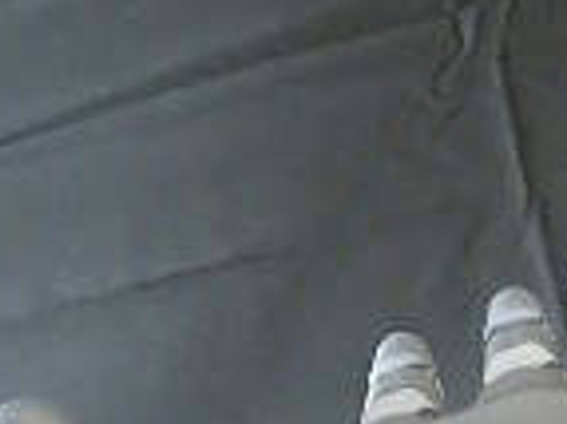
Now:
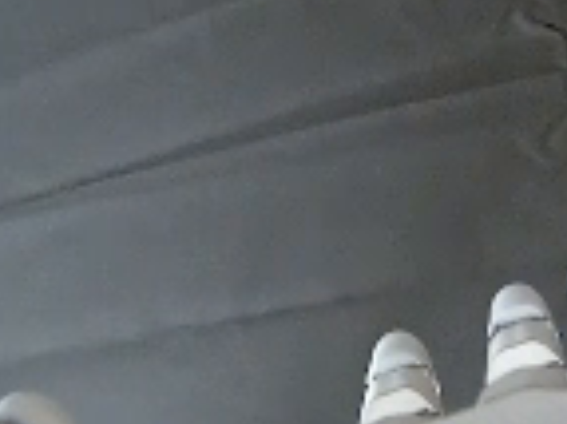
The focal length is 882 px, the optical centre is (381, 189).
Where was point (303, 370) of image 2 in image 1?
[208, 334]
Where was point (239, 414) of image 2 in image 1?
[143, 383]
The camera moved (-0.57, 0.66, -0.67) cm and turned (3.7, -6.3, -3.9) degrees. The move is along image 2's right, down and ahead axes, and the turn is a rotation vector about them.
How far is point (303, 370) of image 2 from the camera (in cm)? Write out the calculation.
In image 1: (208, 334)
Lens distortion: small, but non-square pixels can throw off triangulation
Estimated depth ~ 54.7 cm
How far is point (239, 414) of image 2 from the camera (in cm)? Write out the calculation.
In image 1: (143, 383)
Lens distortion: small, but non-square pixels can throw off triangulation
Estimated depth ~ 54.8 cm
